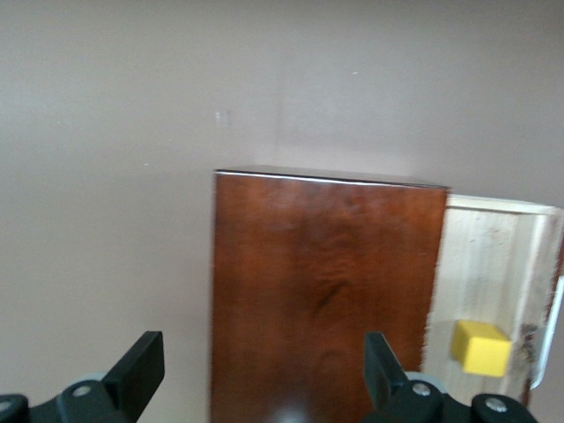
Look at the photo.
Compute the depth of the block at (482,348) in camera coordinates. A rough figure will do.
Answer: 42 cm
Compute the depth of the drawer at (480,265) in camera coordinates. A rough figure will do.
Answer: 48 cm
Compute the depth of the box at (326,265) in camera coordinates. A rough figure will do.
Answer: 39 cm
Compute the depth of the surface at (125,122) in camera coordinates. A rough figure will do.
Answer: 61 cm
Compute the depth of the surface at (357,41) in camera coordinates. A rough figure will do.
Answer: 54 cm
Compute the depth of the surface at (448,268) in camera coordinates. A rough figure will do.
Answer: 48 cm
